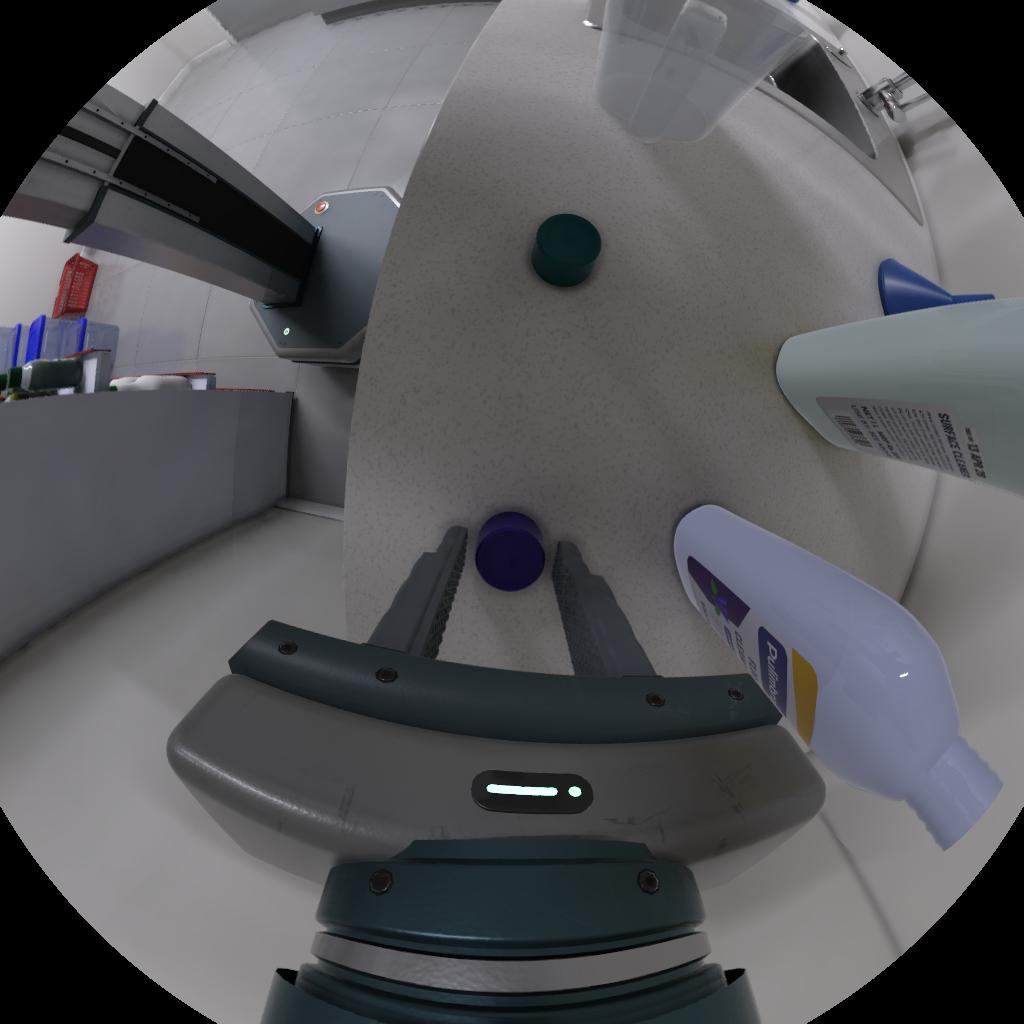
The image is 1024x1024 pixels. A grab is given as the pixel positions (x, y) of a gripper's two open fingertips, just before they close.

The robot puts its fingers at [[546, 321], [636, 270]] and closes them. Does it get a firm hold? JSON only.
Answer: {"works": false, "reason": "slips"}

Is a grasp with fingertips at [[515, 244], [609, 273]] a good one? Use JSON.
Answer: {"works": true}

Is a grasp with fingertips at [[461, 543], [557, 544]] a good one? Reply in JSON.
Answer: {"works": true}

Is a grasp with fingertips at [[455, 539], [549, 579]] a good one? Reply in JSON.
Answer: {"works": true}

